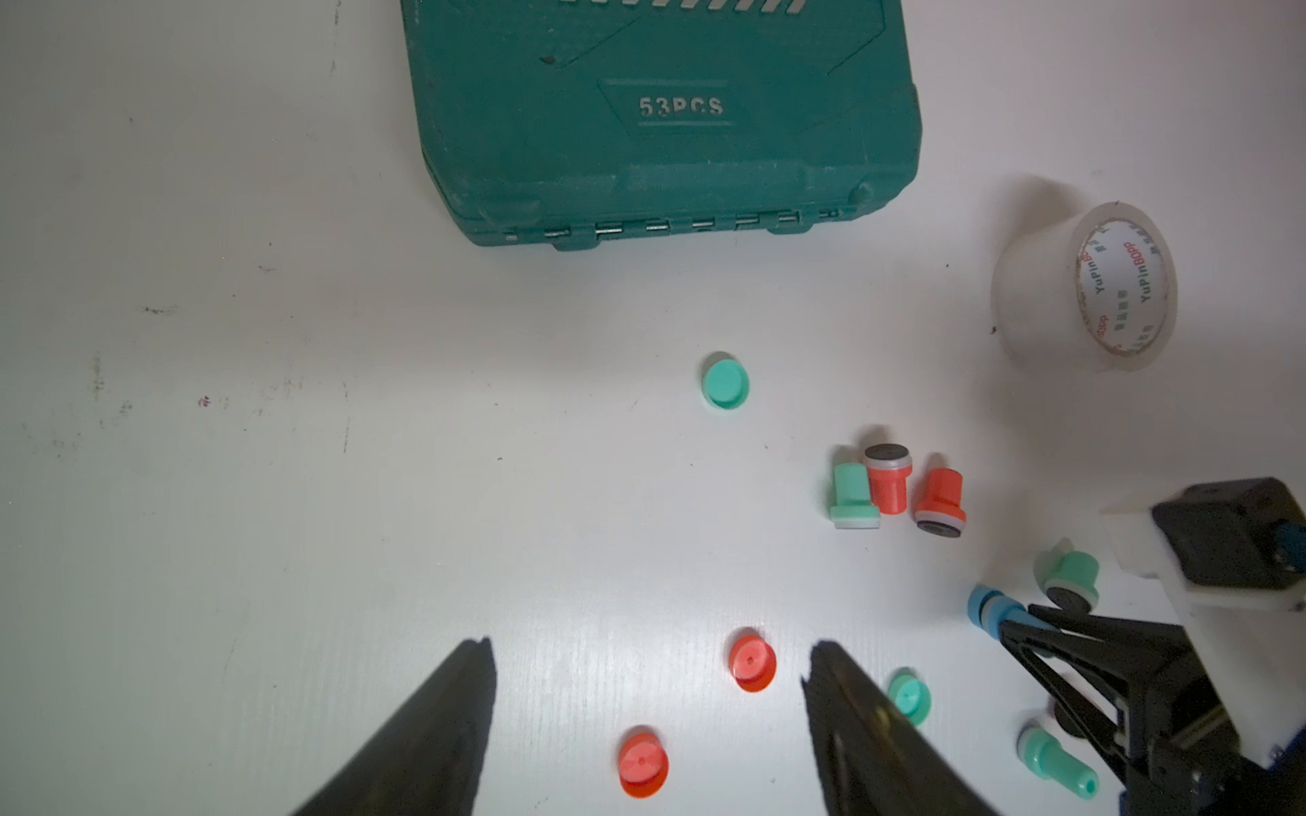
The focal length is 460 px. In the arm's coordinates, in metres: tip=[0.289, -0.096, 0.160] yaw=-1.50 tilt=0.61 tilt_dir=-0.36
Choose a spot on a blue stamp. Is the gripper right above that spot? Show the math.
Blue stamp: pixel (990, 611)
Spot straight below the gripper: (570, 535)
Error right in the image ~ 0.259 m
Error up in the image ~ -0.053 m
Image right, in the arm's axes = (cos(yaw), sin(yaw)) = (cos(-1.50), sin(-1.50)) = (0.071, -0.997)
Image up, in the arm's axes = (-sin(yaw), cos(yaw)) = (0.997, 0.071)
Move = error right * image right + error up * image up = 0.259 * (0.071, -0.997) + (-0.053) * (0.997, 0.071) = (-0.034, -0.262) m
Target = tip + move = (0.289, -0.096) + (-0.034, -0.262) = (0.255, -0.358) m
Length of the move = sqrt((-0.034)**2 + (-0.262)**2) = 0.264 m
Lined up (within 0.02 m)? 0.264 >= 0.02, so no
